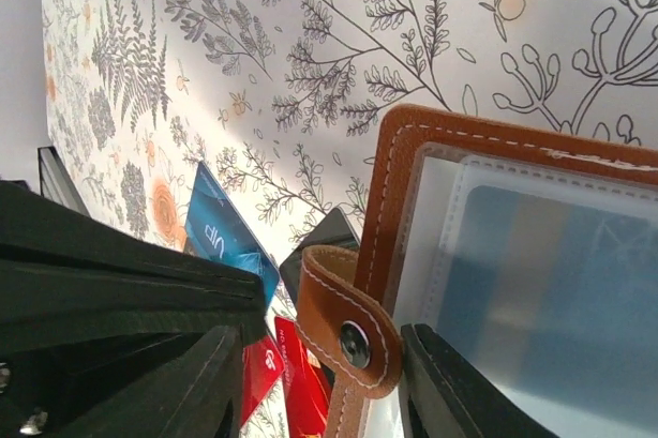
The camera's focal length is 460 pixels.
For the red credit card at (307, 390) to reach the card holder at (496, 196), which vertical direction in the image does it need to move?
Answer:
up
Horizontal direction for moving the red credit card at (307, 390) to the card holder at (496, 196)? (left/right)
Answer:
right
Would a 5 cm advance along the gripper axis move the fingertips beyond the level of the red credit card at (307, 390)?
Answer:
no
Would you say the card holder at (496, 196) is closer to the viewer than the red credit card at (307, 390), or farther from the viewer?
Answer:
closer
